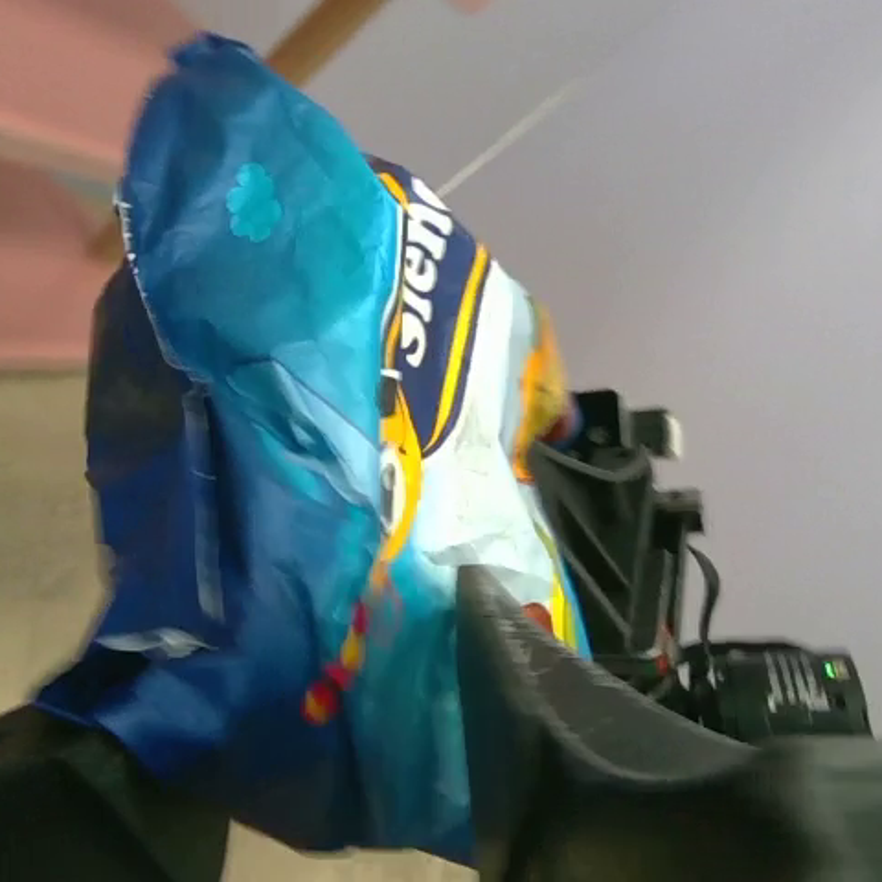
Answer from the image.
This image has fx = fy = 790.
Q: By how much, and which way, is the bag at (x=331, y=386) off to the side of the gripper?
A: 0.2 cm to the left
Q: How far away from the viewer does the bag at (x=331, y=386) sit?
A: 11.3 cm
